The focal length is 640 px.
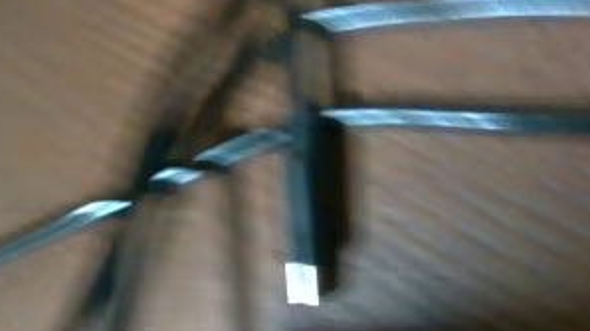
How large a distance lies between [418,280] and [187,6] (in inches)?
2.90

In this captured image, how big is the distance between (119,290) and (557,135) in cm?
8.7

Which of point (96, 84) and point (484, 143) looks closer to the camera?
point (484, 143)

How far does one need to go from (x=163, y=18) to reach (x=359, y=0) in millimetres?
44

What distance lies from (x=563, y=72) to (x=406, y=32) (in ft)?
0.083

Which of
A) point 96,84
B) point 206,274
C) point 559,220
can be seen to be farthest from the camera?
point 96,84

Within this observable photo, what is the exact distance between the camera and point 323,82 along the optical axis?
0.120 m

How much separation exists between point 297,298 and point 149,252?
0.035m

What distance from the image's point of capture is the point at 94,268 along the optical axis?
0.445ft

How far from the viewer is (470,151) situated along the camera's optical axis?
107 mm

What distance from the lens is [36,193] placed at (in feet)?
0.483

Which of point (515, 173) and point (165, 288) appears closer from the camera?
point (515, 173)

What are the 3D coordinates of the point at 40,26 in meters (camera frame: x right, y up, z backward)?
(-0.063, 0.034, -0.156)

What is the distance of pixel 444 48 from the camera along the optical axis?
0.368 ft

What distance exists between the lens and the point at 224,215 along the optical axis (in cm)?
12.4

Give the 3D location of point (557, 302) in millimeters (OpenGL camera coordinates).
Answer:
(38, -20, -98)

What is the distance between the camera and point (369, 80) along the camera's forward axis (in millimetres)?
117

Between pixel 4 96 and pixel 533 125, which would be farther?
pixel 4 96

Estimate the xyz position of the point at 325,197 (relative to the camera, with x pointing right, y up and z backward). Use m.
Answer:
(0.005, -0.006, -0.116)

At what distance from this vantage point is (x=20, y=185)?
15.0 centimetres

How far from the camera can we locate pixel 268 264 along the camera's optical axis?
0.388ft

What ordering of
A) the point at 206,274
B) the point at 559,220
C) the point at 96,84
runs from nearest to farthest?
1. the point at 559,220
2. the point at 206,274
3. the point at 96,84

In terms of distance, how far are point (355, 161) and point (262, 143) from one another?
0.019 m
